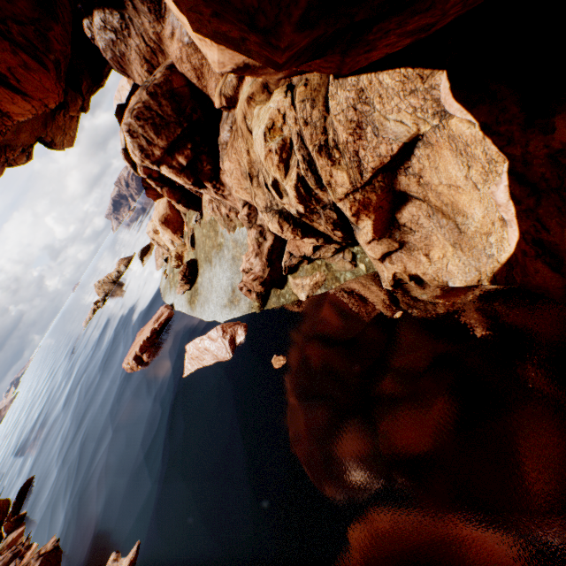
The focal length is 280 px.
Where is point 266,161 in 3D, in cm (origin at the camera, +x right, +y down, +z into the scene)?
(-30, -223, 518)

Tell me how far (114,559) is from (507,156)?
14400 millimetres

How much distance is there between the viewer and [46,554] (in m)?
12.6

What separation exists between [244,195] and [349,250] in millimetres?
2951

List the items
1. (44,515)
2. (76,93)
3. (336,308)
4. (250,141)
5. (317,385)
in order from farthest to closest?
(76,93)
(44,515)
(336,308)
(317,385)
(250,141)

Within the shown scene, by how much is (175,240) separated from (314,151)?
1392 centimetres

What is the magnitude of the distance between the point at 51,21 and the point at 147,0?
39.0 ft

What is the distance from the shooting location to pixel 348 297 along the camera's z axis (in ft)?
23.2

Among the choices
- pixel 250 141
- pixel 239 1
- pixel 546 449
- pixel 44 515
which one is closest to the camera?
pixel 239 1

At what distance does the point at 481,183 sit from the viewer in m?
4.08

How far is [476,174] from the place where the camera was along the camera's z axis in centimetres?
404

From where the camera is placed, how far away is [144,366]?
16203 millimetres

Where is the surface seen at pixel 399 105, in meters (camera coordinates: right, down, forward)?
(1.68, -2.56, 4.09)

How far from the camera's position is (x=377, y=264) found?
19.2 ft

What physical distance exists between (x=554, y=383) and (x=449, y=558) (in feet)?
8.67

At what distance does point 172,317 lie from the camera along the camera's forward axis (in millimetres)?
16609

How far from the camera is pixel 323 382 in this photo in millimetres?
6422

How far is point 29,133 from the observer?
56.1 feet

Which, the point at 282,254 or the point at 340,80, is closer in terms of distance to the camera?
the point at 340,80

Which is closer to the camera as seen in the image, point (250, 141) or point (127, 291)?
point (250, 141)

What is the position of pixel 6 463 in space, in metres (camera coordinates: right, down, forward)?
(-41.20, 26.96, 42.19)

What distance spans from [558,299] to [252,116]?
5850 mm

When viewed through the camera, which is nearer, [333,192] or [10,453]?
[333,192]
